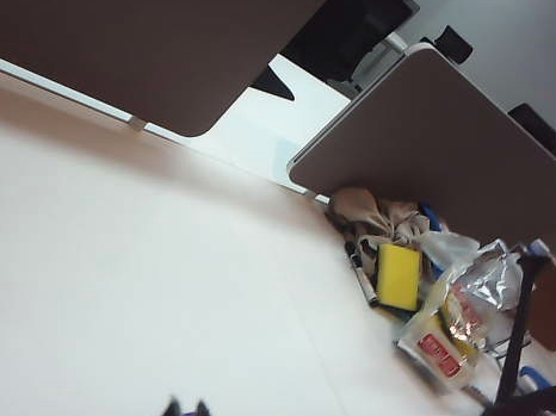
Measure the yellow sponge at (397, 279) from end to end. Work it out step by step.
True size ≈ 10.1 cm
Edge pixels: (396, 307), (400, 247)
Size in pixels = sqrt((400 - 396)^2 + (307 - 247)^2) = 60 px
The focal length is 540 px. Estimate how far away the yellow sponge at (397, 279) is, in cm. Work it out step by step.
Depth = focal length * true size / size in pixels = 540 * 10.1 / 60 = 90.9 cm
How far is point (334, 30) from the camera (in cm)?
284.8
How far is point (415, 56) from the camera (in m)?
0.83
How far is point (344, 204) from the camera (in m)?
1.01
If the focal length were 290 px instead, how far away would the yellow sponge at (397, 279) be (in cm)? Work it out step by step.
Depth = focal length * true size / size in pixels = 290 * 10.1 / 60 = 48.8 cm
